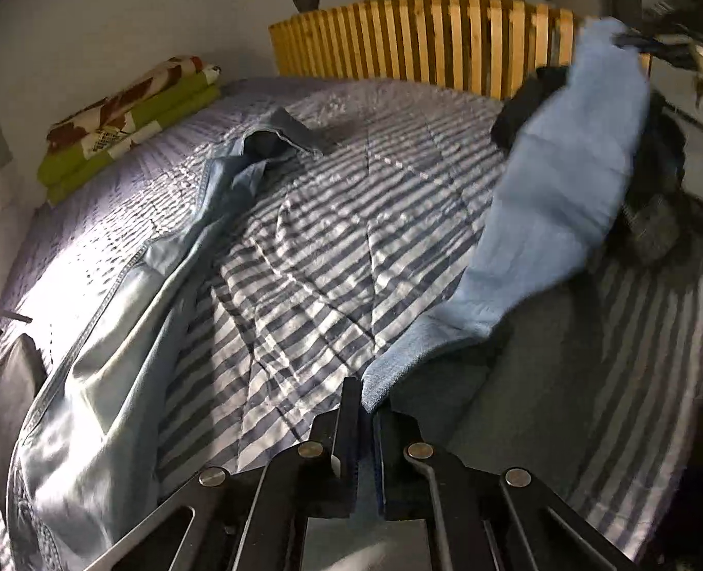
Which of point (360, 34) and point (414, 213) is at the greater distance from the camera? Answer in a sentence.
It's point (360, 34).
Looking at this photo, what's the depth of point (456, 207)? Answer in a sentence.
I'd estimate 356 mm.
For this image, is the camera closer to point (382, 118) or not, when compared with point (485, 206)?
no
Could you tell me how far apart point (305, 337) and point (414, 213) really are? Tell me briefly.
Roughly 192 mm.
From point (456, 207), how far is point (382, 118)? Tell me briefly.
Roughly 338 mm.
In the actual world, point (360, 34) is how far from point (485, 206)? Tell me briefly.
Around 904 mm.
What's the camera's distance to point (295, 274)? Answer in a sentence.
I'd say 324 mm.
